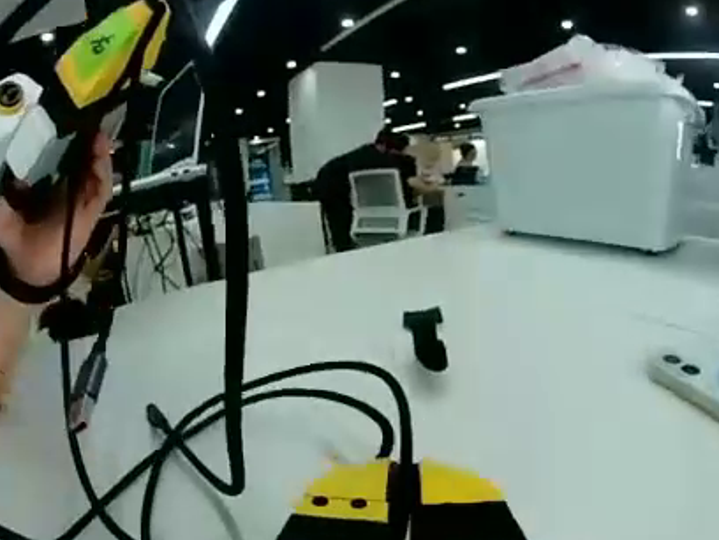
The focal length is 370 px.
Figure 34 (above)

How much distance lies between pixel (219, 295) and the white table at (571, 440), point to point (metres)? 0.46
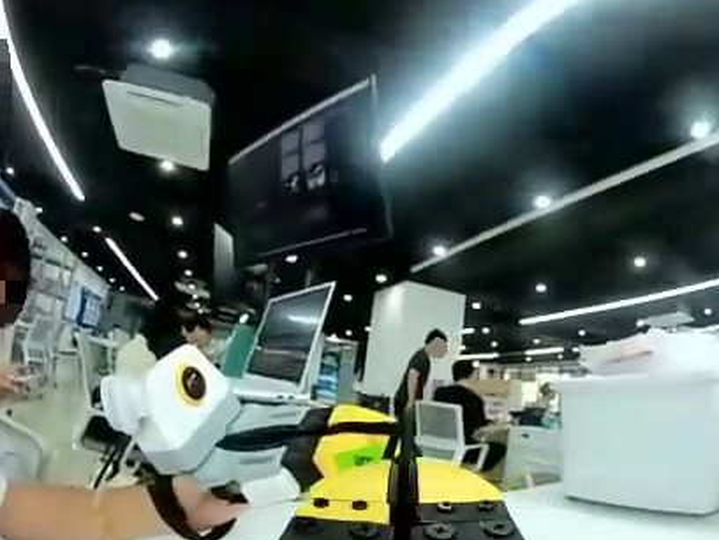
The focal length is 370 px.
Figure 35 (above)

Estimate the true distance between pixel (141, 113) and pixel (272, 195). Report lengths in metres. 2.26
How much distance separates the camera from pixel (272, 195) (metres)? 0.98
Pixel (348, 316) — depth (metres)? 5.99
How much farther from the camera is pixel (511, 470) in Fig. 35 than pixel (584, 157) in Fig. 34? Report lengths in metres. 2.04
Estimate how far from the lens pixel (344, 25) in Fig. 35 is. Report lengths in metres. 1.90
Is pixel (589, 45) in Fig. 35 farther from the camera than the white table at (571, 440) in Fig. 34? yes
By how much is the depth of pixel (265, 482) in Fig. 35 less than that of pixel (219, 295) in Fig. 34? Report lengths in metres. 0.32
